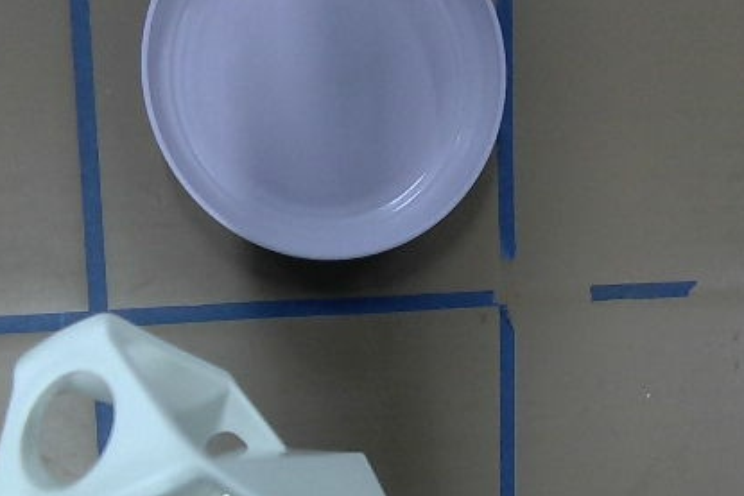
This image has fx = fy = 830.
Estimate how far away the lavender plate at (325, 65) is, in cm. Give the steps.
Actual size ~ 20.6 cm
Opposite edges: (140, 71), (506, 71)
Size in the image = 506 - 140 = 366 px
Distance from the camera = focal length * actual size / size in the image = 830 * 20.6 / 366 = 46.7 cm
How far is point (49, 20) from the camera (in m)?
0.429
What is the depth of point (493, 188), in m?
0.510
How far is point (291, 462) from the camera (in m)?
0.179
